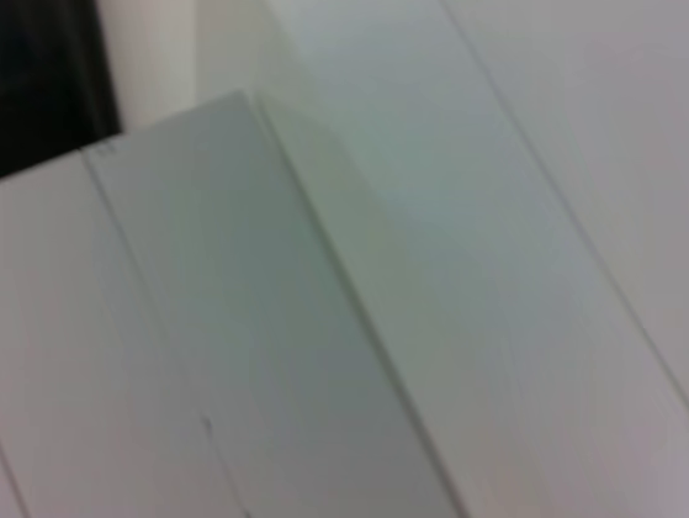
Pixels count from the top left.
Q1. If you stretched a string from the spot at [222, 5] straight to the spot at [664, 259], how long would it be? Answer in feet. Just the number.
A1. 3.7

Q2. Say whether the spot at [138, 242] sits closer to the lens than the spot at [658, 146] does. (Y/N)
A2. N

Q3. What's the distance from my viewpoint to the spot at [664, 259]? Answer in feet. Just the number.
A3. 2.1

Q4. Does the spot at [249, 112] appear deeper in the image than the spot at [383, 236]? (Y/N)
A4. Y

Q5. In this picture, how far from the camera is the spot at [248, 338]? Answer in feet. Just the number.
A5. 5.0

